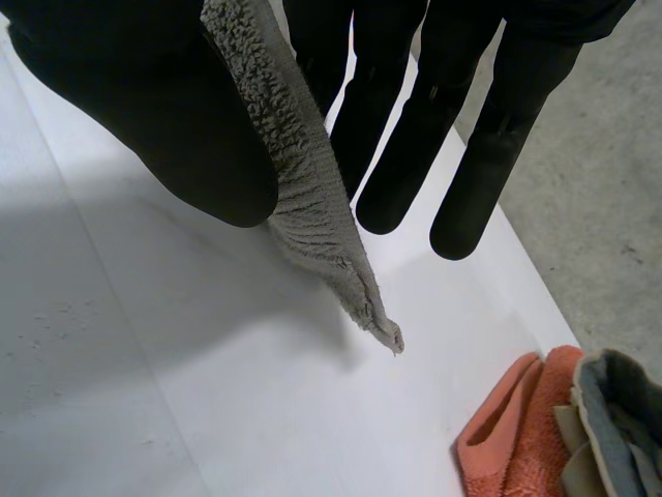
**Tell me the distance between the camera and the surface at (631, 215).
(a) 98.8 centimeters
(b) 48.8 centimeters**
b

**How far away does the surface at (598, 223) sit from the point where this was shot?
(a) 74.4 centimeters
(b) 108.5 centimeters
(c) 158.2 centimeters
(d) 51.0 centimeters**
d

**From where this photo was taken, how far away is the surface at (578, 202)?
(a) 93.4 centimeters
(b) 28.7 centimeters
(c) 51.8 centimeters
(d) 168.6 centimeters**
c

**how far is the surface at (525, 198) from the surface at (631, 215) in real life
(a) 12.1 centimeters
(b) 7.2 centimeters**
a

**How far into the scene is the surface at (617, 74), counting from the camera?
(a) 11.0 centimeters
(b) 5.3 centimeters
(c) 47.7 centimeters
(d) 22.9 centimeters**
c

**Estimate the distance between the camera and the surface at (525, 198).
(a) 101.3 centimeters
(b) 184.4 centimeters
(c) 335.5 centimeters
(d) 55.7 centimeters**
d

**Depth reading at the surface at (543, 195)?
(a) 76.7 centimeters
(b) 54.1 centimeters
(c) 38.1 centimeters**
b

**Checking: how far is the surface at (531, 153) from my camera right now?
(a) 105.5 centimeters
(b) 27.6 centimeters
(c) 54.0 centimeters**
c

